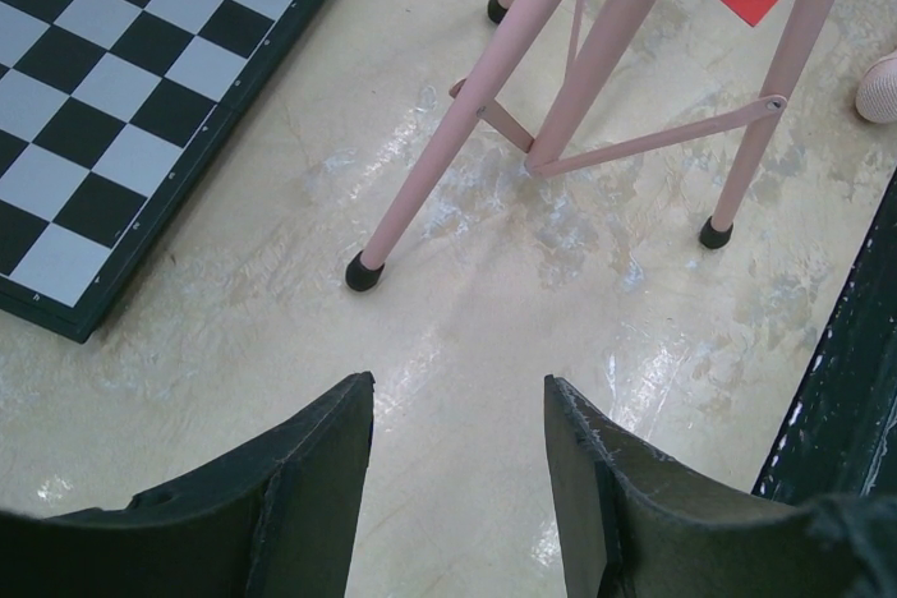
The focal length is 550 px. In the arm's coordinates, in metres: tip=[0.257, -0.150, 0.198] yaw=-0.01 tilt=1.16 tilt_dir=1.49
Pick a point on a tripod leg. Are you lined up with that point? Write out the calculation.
Tripod leg: pixel (475, 96)
Where the gripper would land if it went straight down: (420, 434)
Error right in the image ≈ 0.009 m
Error up in the image ≈ 0.117 m
Image right, in the arm's axes = (cos(yaw), sin(yaw)) = (cos(-0.01), sin(-0.01)) = (1.000, -0.010)
Image up, in the arm's axes = (-sin(yaw), cos(yaw)) = (0.010, 1.000)
Move = error right × image right + error up × image up = 0.009 × (1.000, -0.010) + 0.117 × (0.010, 1.000) = (0.010, 0.117) m
Goal = tip + move = (0.257, -0.150) + (0.010, 0.117) = (0.267, -0.033) m
Distance to move = √(0.010² + 0.117²) = 0.117 m
Lined up (within 0.02 m)? 0.117 ≥ 0.02, so no
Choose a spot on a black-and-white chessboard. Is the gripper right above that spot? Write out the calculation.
Black-and-white chessboard: pixel (100, 77)
Where the gripper would land if it went straight down: (420, 434)
Error right in the image ≈ -0.200 m
Error up in the image ≈ 0.202 m
Image right, in the arm's axes = (cos(yaw), sin(yaw)) = (cos(-0.01), sin(-0.01)) = (1.000, -0.010)
Image up, in the arm's axes = (-sin(yaw), cos(yaw)) = (0.010, 1.000)
Move = error right × image right + error up × image up = -0.200 × (1.000, -0.010) + 0.202 × (0.010, 1.000) = (-0.198, 0.204) m
Goal = tip + move = (0.257, -0.150) + (-0.198, 0.204) = (0.059, 0.054) m
Distance to move = √((-0.198)² + 0.204²) = 0.284 m
Lined up (within 0.02 m)? 0.284 ≥ 0.02, so no
